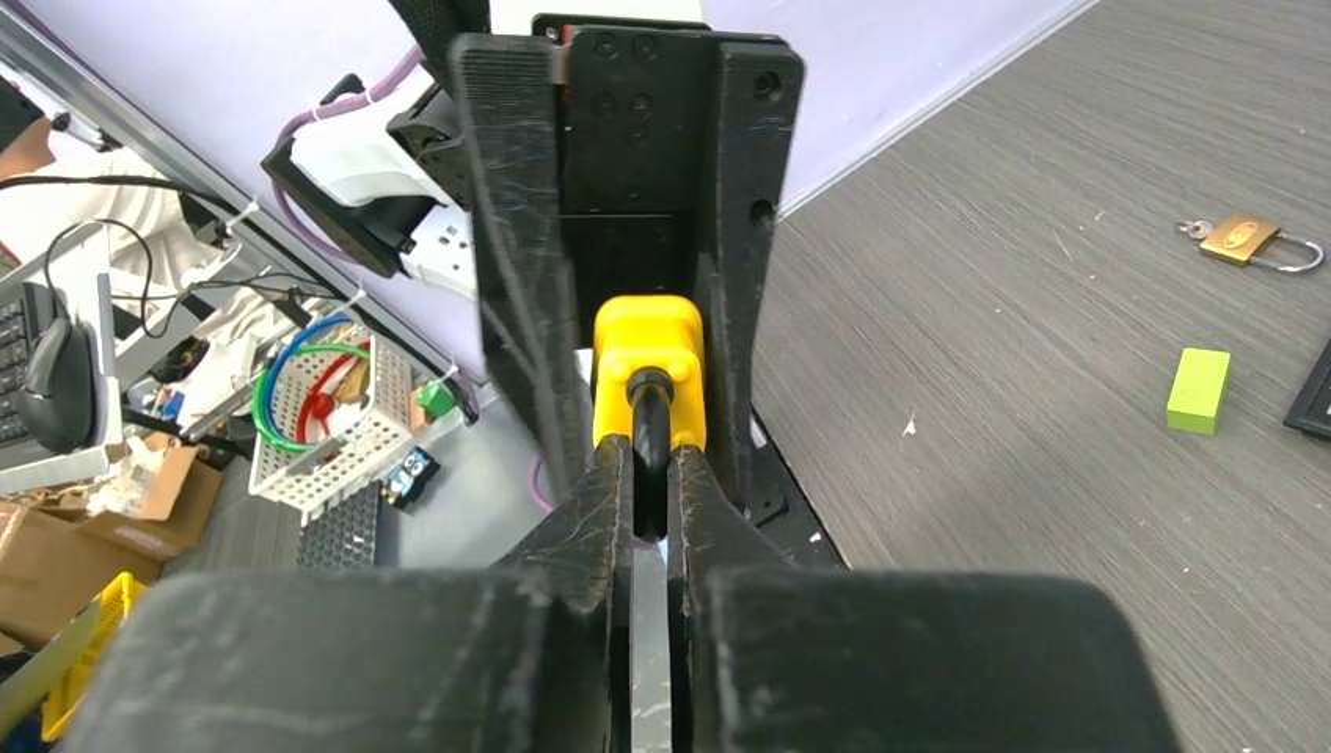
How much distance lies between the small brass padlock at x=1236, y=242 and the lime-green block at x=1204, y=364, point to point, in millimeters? 118mm
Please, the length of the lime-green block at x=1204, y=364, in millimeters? 55mm
